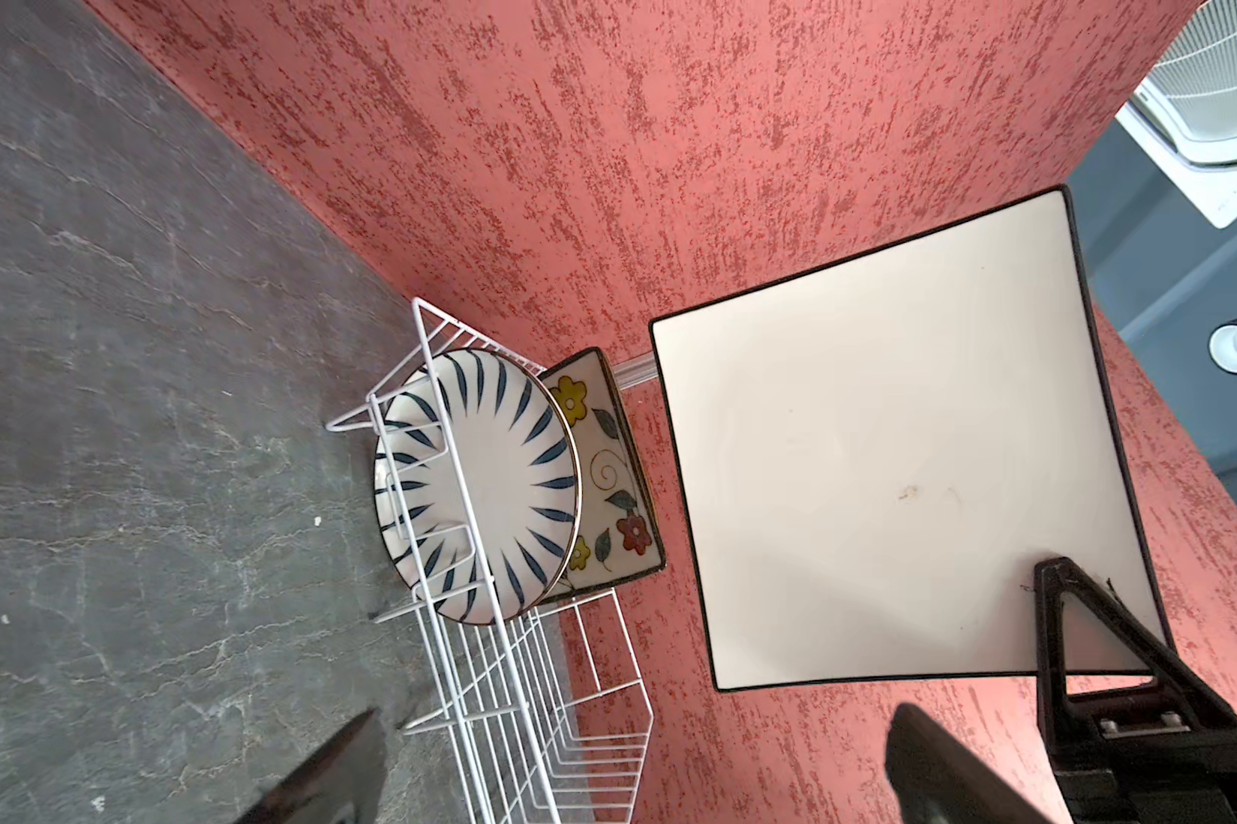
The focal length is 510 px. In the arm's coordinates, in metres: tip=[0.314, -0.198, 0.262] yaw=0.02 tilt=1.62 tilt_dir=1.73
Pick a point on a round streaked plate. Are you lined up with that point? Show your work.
Round streaked plate: at (482, 483)
Going straight down, the gripper lands: left of the picture
Offset right in the picture ≈ 0.029 m
Offset up in the picture ≈ 0.299 m
Picture right, in the arm's axes = (cos(yaw), sin(yaw)) = (cos(0.02), sin(0.02)) = (1.000, 0.020)
Picture up, in the arm's axes = (-sin(yaw), cos(yaw)) = (-0.020, 1.000)
Move = offset right × picture right + offset up × picture up = 0.029 × (1.000, 0.020) + 0.299 × (-0.020, 1.000) = (0.023, 0.300) m
Target = tip + move = (0.314, -0.198) + (0.023, 0.300) = (0.337, 0.102) m
Length of the move = √(0.023² + 0.300²) = 0.301 m
Lined up (within 0.02 m)? 0.301 ≥ 0.02, so no
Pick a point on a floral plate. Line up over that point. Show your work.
Floral plate: at (616, 468)
Going straight down, the gripper lands: left of the picture
Offset right in the picture ≈ 0.085 m
Offset up in the picture ≈ 0.386 m
Picture right, in the arm's axes = (cos(yaw), sin(yaw)) = (cos(0.02), sin(0.02)) = (1.000, 0.020)
Picture up, in the arm's axes = (-sin(yaw), cos(yaw)) = (-0.020, 1.000)
Move = offset right × picture right + offset up × picture up = 0.085 × (1.000, 0.020) + 0.386 × (-0.020, 1.000) = (0.077, 0.388) m
Target = tip + move = (0.314, -0.198) + (0.077, 0.388) = (0.391, 0.190) m
Length of the move = √(0.077² + 0.388²) = 0.396 m
Lined up before the move (within 0.02 m)? 0.396 ≥ 0.02, so no
